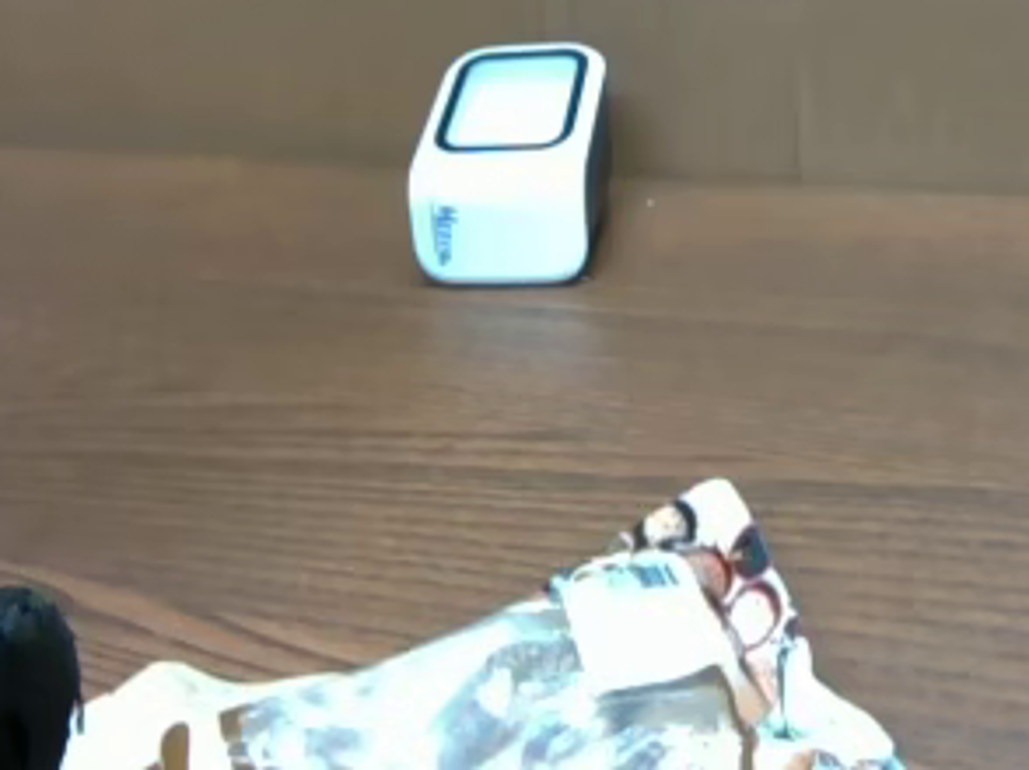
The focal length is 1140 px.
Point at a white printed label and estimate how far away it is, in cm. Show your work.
Location: (645, 621)
Edges: (576, 640), (702, 598)
Size in the image = sqrt((702 - 576)**2 + (640 - 598)**2) = 133 px
Real size ~ 3.6 cm
Distance from the camera = focal length * real size / size in the image = 1140 * 3.6 / 133 = 30.9 cm
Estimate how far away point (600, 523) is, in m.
0.395
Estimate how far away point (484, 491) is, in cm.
41.8
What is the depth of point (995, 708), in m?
0.308
